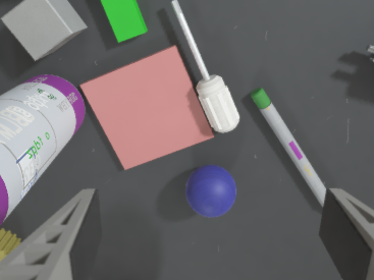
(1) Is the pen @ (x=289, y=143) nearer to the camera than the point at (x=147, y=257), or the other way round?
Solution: The pen @ (x=289, y=143).
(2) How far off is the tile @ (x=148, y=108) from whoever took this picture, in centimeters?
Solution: About 25.8 centimeters.
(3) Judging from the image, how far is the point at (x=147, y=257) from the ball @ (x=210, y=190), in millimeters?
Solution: About 116 millimeters.
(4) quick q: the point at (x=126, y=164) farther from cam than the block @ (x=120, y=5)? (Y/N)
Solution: Y.
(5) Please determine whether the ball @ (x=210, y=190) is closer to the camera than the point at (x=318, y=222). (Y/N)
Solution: Y.
